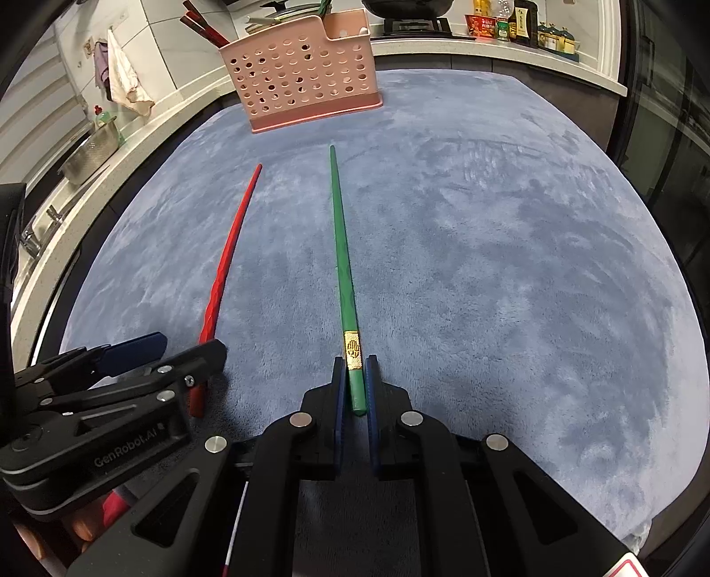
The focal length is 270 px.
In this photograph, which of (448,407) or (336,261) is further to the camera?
(336,261)

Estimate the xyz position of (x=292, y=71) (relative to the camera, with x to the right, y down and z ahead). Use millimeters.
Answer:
(-78, -274, 241)

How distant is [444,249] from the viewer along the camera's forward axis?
154 millimetres

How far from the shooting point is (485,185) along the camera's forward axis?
7.02 inches

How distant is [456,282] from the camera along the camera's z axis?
5.58 inches

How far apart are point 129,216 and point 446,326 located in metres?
0.442

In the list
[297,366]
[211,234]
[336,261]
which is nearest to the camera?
[297,366]

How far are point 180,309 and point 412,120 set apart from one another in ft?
0.948

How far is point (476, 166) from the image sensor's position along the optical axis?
0.193m

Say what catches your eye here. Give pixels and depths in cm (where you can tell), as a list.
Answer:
- pink perforated utensil basket (306, 75): 24.7 cm
- metal pan (90, 148)
- green chopstick (341, 248): 16.8 cm

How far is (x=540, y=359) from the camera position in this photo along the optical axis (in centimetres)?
11.0

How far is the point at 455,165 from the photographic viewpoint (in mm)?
197

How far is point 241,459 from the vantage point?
62 mm

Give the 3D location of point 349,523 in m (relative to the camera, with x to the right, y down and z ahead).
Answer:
(-0.003, 0.096, 0.088)

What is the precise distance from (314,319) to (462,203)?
0.125 m

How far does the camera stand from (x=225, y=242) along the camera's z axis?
0.197 m

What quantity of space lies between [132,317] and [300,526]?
0.210 meters

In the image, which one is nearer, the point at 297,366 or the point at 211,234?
the point at 297,366
